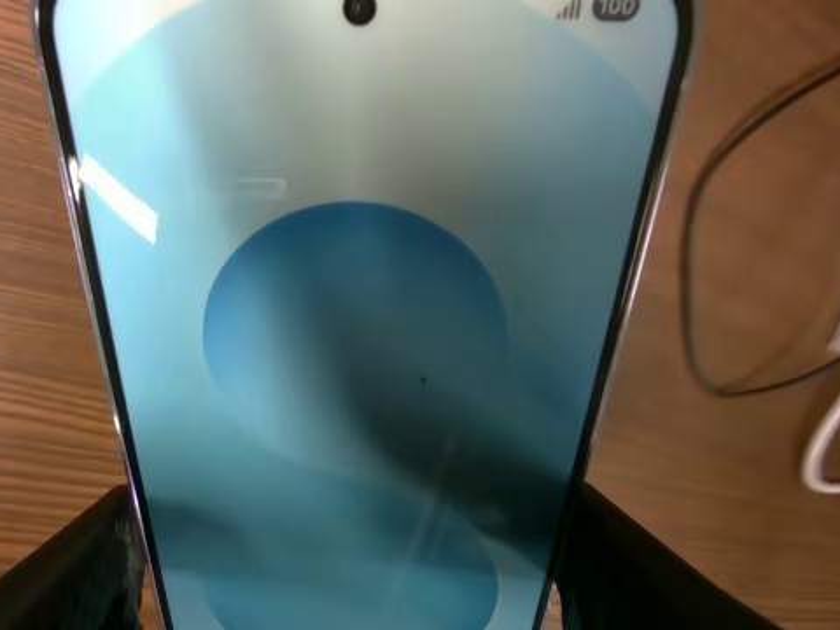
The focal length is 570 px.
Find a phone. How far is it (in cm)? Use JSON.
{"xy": [363, 168], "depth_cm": 6.9}
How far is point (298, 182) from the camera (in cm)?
7.0
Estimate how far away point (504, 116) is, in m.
0.067
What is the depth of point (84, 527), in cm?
7.6
